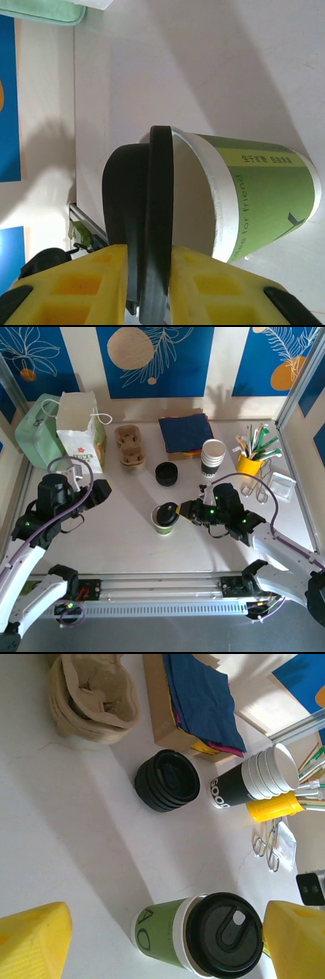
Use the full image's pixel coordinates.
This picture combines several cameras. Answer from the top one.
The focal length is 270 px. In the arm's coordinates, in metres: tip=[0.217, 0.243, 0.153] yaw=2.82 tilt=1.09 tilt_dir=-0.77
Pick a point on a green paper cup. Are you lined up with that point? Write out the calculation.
Green paper cup: at (265, 196)
Going straight down, the gripper lands at: (221, 240)
Error right in the image ≈ -0.003 m
Error up in the image ≈ 0.015 m
Image right, in the arm's axes = (cos(yaw), sin(yaw)) = (cos(2.82), sin(2.82)) = (-0.949, 0.316)
Image up, in the arm's axes = (-sin(yaw), cos(yaw)) = (-0.316, -0.949)
Move = error right · image right + error up · image up = -0.003 · (-0.949, 0.316) + 0.015 · (-0.316, -0.949) = (-0.002, -0.015) m
Target = tip + move = (0.217, 0.243) + (-0.002, -0.015) = (0.215, 0.228) m
Length of the move = √((-0.002)² + (-0.015)²) = 0.015 m
Lined up (within 0.02 m)? 0.015 < 0.02, so yes
